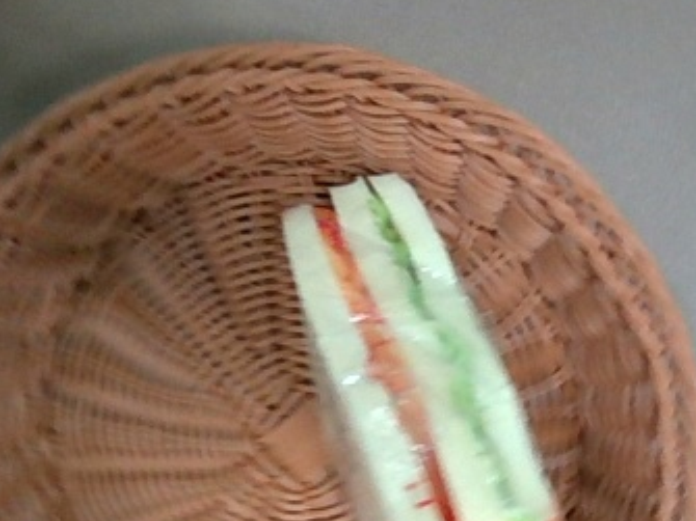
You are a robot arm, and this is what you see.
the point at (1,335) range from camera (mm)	322
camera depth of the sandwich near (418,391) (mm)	227
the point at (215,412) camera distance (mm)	330
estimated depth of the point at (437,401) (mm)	223
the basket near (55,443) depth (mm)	342
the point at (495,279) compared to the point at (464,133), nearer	point at (464,133)
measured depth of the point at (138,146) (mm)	295
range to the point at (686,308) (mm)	307
